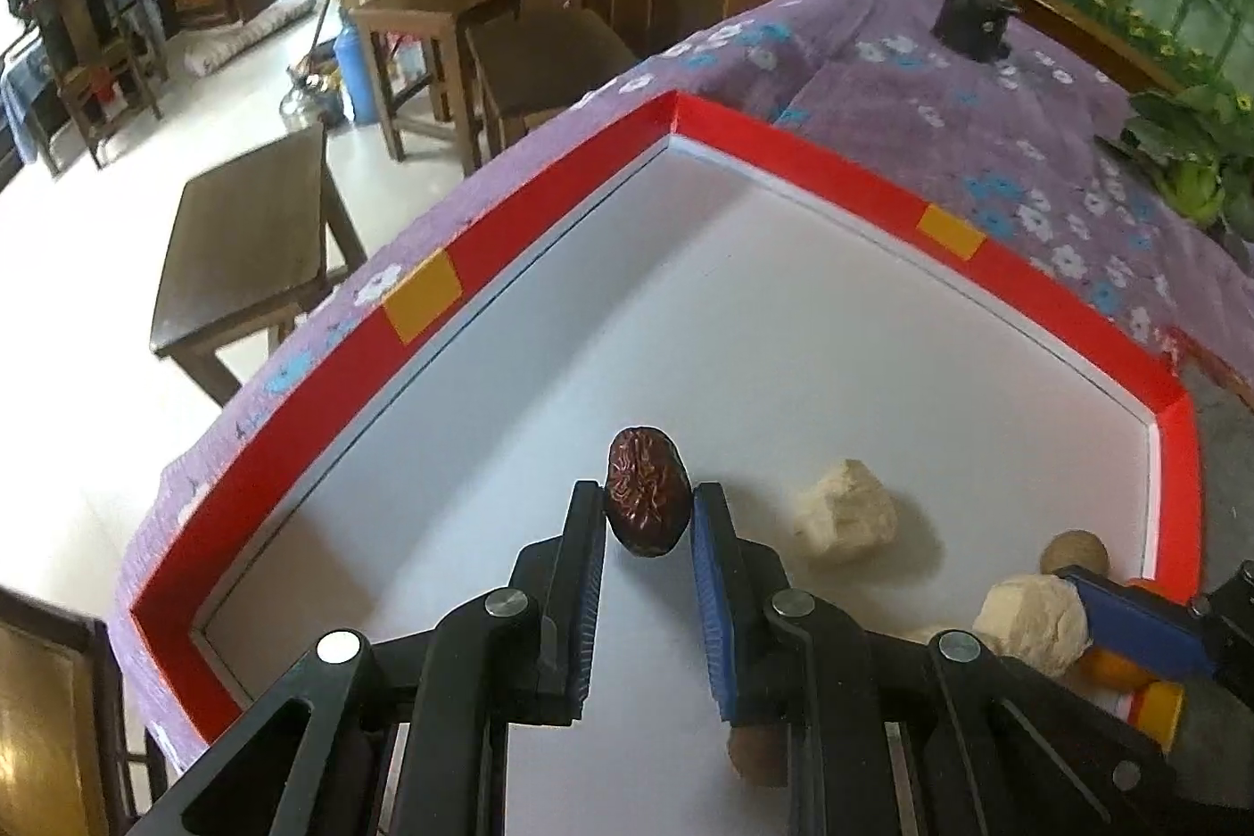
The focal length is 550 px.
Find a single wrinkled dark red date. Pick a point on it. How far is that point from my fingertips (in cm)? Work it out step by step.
Where the fingertips would meet: pixel (643, 513), depth ≈ 13.1 cm
Single wrinkled dark red date: pixel (647, 489), depth ≈ 11.7 cm
Ahead = object depth - fingertip depth = 11.7 - 13.1 = -1.4 cm
Right of the fingertips ≈ 0.1 cm
Down from the fingertips ≈ -0.9 cm
Total distance = sqrt(ahead^2 + right^2 + down^2) = sqrt((-1.4)^2 + 0.1^2 + (-0.9)^2) = 1.7 cm
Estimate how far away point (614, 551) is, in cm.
13.0
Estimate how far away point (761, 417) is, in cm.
15.4
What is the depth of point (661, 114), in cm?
20.7
